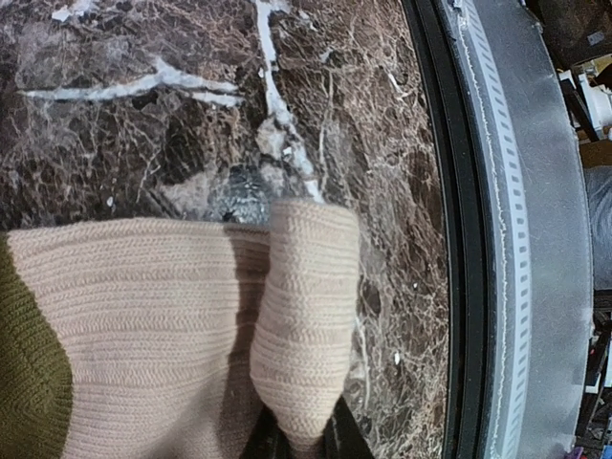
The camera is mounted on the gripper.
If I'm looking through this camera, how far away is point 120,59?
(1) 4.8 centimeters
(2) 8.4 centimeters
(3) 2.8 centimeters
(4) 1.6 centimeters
2
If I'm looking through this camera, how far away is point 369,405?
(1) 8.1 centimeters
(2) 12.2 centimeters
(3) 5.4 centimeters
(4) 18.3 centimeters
2
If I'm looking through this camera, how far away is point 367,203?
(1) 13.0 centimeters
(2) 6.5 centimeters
1
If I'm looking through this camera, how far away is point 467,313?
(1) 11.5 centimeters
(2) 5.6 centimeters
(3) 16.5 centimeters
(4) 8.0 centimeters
3
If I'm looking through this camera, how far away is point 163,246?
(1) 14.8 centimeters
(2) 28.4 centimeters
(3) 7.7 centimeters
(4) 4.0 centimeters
3
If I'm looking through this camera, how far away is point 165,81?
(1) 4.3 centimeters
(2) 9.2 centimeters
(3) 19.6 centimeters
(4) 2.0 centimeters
2
